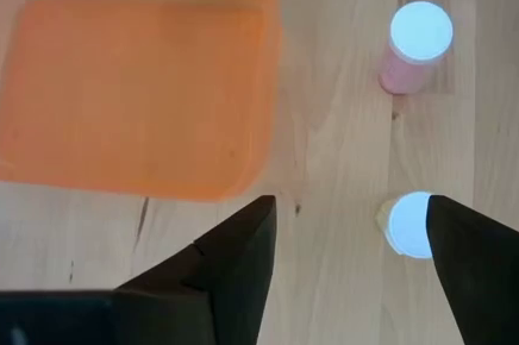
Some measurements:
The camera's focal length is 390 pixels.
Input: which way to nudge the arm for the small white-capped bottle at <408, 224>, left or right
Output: right
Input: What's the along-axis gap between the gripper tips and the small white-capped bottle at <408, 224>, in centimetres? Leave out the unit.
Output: 4
